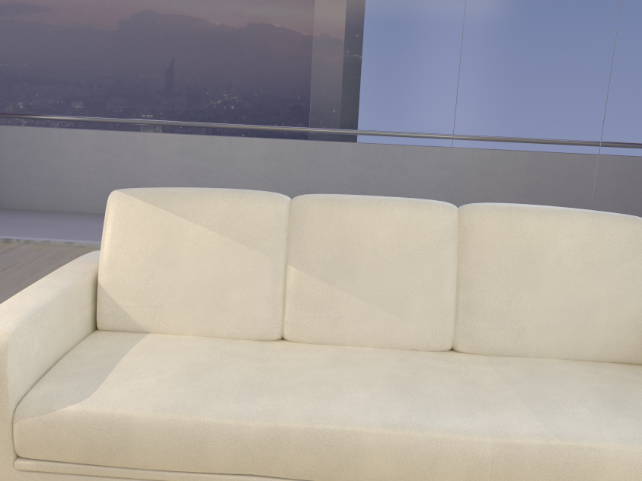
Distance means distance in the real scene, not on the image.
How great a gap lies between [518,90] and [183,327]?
3219 millimetres

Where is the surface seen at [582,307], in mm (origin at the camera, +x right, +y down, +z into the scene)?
(849, 219, 2209)

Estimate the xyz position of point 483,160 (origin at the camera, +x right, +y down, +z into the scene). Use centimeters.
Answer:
(113, -55, 470)

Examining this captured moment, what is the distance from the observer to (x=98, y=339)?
2199 mm

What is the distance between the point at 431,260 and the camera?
2246 mm

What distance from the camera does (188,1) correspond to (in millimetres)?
9568

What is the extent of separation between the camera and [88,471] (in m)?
1.78

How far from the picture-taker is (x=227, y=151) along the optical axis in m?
5.86

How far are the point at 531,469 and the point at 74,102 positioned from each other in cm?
845

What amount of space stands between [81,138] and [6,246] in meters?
1.42

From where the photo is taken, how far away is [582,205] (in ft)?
15.5

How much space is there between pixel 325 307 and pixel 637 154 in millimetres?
3321

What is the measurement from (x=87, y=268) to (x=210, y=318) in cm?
47

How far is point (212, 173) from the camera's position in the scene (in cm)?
591

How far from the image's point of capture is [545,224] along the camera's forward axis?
7.41ft

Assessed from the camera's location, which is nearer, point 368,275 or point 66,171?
point 368,275

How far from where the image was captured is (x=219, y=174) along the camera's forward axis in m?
5.91

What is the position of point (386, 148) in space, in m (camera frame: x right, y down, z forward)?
(0.45, -0.64, 4.71)

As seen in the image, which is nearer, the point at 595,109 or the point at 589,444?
the point at 589,444

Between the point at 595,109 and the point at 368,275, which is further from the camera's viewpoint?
the point at 595,109

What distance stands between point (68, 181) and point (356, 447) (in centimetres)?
497

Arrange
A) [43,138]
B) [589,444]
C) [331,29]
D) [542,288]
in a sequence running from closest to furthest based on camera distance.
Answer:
[589,444]
[542,288]
[331,29]
[43,138]

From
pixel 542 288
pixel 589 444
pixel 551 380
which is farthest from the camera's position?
pixel 542 288
